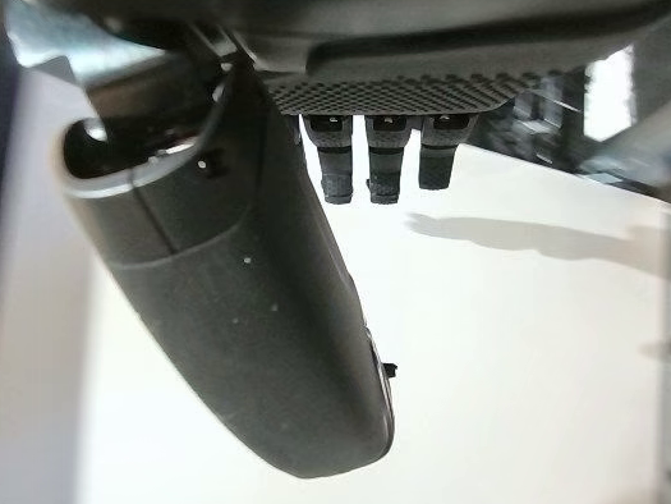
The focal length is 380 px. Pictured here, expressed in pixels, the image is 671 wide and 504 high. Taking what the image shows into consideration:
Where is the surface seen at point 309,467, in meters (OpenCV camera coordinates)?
(-0.006, 0.050, 0.089)

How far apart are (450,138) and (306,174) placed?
0.280 feet

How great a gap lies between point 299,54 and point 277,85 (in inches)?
0.47

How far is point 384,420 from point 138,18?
0.090m

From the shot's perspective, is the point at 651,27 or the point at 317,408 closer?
the point at 651,27

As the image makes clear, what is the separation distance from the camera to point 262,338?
6.4 cm

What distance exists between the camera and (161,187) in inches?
1.93

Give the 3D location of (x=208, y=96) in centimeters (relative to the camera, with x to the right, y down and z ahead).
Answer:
(-1.7, -2.0, 5.2)

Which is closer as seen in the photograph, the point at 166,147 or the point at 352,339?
the point at 166,147

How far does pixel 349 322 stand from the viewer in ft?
0.249

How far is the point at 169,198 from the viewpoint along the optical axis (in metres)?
0.050

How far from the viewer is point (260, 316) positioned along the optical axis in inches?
2.44

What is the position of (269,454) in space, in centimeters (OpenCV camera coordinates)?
(-1.4, 4.4, 8.4)

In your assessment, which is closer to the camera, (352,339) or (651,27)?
(651,27)

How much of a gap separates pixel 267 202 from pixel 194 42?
0.071 feet

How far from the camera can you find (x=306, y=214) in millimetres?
63

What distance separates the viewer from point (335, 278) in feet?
0.232

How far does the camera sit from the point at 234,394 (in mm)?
70

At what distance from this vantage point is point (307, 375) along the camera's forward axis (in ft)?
0.234

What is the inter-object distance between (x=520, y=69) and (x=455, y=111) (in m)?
0.026

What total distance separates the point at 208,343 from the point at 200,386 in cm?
1.1
